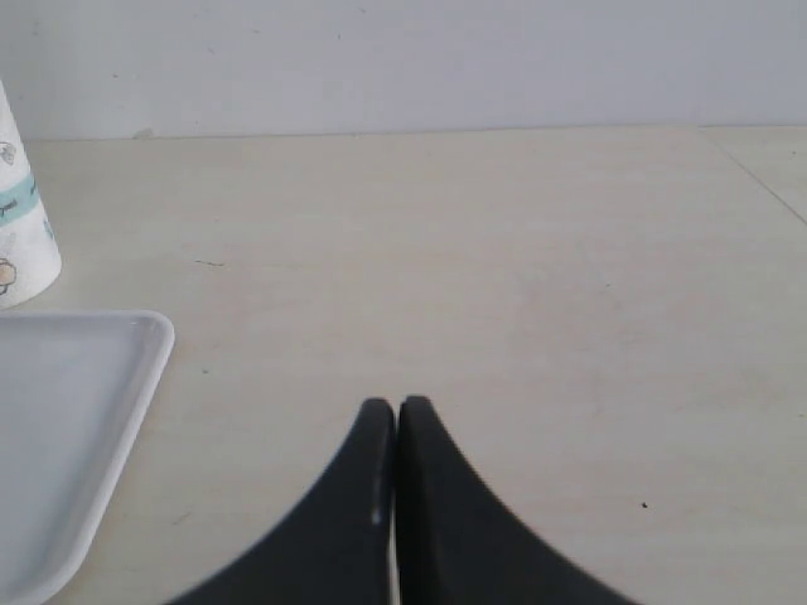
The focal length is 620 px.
- lateral gap from the jaws to the tray @ (76,430): 17 centimeters left
- the tray @ (76,430) offset from fingertips along pointing direction: 18 centimeters
